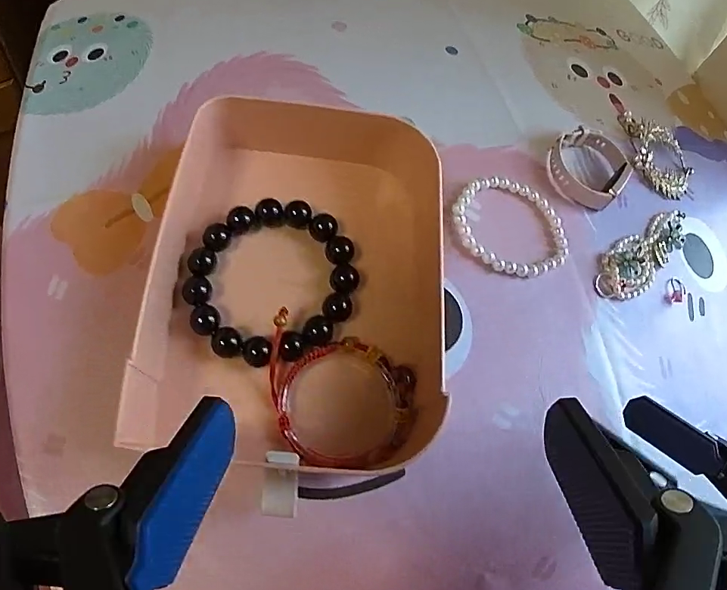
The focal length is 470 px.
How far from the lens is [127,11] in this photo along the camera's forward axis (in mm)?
293

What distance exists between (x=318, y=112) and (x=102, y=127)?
5.84 inches

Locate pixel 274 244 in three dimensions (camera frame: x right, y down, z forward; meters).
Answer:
(-0.047, -0.027, 0.245)

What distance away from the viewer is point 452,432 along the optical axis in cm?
22.9

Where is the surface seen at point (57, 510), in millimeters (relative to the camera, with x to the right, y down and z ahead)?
(-156, 109, 179)

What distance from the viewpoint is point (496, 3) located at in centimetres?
37.0

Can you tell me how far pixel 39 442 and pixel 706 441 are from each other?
1.068 feet

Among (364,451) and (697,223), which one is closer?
(364,451)

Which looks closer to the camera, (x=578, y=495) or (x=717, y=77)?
(x=578, y=495)

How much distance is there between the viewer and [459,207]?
271mm

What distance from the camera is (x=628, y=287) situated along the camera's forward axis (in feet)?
0.910

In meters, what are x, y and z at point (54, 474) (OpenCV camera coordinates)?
(-0.157, 0.091, 0.185)

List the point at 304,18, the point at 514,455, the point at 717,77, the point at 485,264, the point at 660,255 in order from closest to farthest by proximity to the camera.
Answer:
1. the point at 514,455
2. the point at 485,264
3. the point at 660,255
4. the point at 304,18
5. the point at 717,77

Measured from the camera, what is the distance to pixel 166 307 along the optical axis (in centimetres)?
20.9

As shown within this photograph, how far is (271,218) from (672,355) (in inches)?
10.85

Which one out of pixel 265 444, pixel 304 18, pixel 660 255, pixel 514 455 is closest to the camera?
pixel 265 444

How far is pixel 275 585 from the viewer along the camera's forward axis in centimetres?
18.9

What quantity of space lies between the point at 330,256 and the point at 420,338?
6.2 centimetres

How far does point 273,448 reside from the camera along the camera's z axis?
8.22 inches

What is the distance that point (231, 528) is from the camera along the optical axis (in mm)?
195

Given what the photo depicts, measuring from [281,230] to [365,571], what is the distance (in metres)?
0.182

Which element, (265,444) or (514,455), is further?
(514,455)

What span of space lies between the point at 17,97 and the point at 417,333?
42.94 inches
